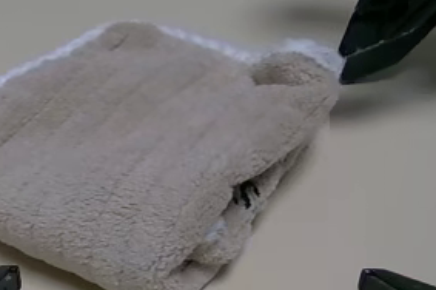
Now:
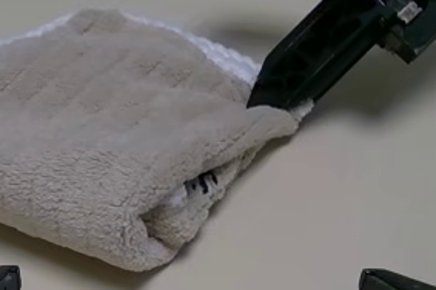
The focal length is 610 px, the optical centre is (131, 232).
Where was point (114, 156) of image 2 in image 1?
[147, 184]
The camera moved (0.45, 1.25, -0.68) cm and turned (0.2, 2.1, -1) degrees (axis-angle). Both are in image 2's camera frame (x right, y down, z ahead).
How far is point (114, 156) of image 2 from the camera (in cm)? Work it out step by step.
In image 1: (147, 184)
Lens distortion: small
Corrected for the turn = (147, 184) rotated by (-0.2, -2.1, 1) degrees = (125, 186)
Parallax in y = 186 - 156 = 30 px
Pixels from centre = 186 - 232 = -46 px
Depth = (focal length * move down - pixels from centre * move ahead) / parallax = (610 * 1.25 - (-46) * (-0.68)) / 30 = (762.5 - 31.28) / 30 = 731.22 / 30 = 24.4 cm
